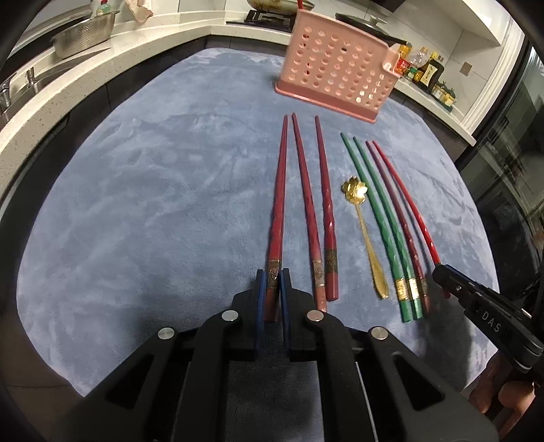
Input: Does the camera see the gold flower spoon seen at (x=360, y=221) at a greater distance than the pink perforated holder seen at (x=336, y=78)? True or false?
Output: False.
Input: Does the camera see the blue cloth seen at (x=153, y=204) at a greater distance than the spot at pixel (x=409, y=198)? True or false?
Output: False.
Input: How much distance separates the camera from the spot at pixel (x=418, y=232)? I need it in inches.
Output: 7.7
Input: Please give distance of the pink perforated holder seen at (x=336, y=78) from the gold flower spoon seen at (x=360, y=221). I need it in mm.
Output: 222
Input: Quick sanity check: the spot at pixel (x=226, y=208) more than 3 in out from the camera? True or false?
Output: True.
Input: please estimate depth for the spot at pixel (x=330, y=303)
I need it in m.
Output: 0.138
